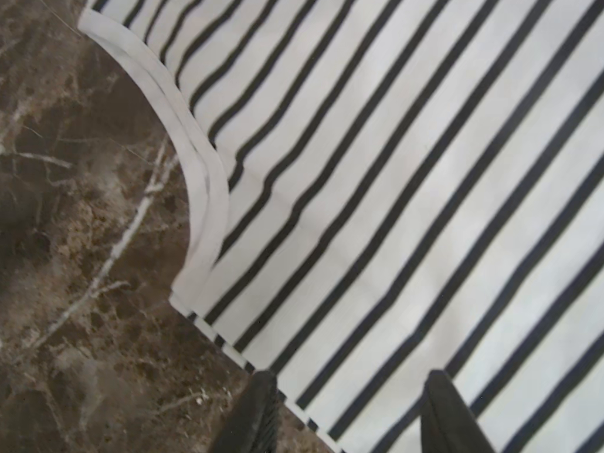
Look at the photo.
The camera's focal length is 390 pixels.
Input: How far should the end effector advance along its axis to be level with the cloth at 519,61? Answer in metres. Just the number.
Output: 0.107
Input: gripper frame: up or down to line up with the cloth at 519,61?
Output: up
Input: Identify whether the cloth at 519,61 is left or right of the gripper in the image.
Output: right
